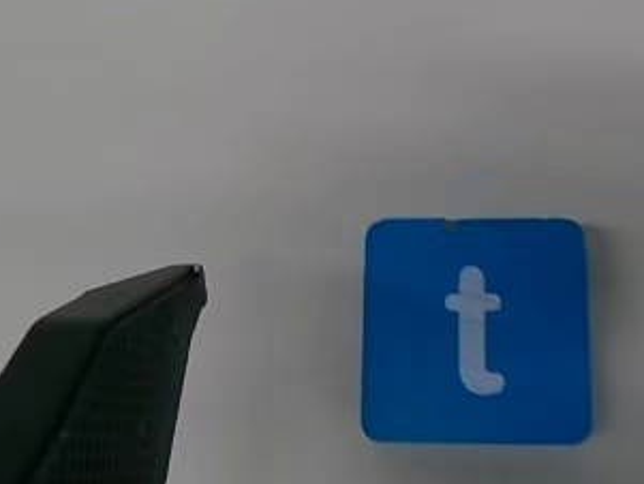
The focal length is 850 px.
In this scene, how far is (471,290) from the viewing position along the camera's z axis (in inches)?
4.71

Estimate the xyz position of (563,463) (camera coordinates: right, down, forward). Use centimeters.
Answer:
(3.6, 3.3, 12.2)

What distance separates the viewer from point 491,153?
138 mm

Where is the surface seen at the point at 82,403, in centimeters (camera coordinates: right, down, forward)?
(-1.9, 1.3, 7.0)

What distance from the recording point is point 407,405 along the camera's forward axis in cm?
11.7

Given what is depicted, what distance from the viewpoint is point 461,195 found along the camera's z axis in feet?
0.447

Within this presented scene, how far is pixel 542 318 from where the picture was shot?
11.7 cm

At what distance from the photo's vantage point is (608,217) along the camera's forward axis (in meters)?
0.131

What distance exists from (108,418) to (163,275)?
0.091 feet

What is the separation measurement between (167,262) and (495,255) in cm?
5.3

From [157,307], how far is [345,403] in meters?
0.048

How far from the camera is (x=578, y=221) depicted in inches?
5.18

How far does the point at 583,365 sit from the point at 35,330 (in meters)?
0.073

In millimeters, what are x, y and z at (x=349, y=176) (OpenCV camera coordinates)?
(5, -11, 140)

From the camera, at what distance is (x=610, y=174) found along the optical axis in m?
0.133

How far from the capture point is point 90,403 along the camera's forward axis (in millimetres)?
71

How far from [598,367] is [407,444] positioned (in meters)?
0.031
